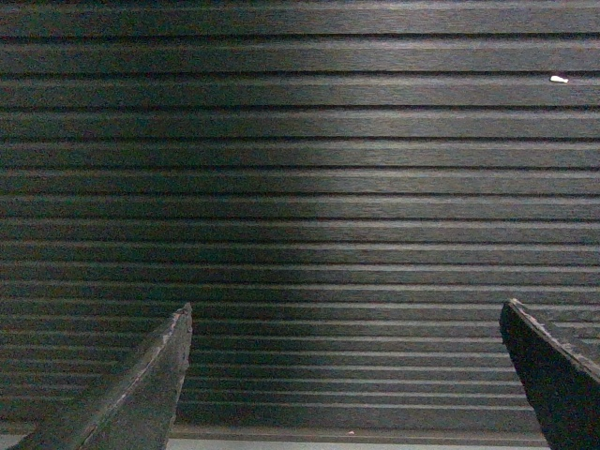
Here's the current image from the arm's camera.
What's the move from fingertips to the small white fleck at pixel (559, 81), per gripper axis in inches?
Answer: right 6 in; up 1 in; forward 8 in
